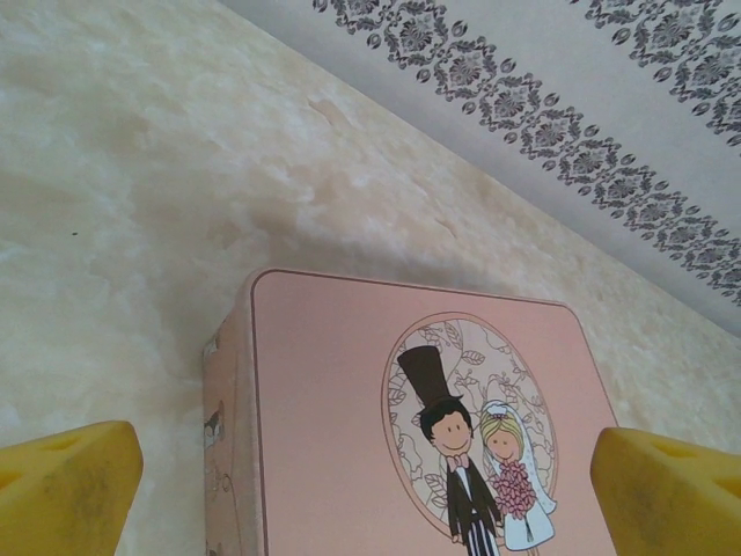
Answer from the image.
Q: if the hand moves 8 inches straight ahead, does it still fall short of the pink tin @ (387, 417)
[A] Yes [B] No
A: B
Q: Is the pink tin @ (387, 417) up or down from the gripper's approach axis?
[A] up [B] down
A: B
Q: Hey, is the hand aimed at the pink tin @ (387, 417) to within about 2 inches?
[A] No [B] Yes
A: A
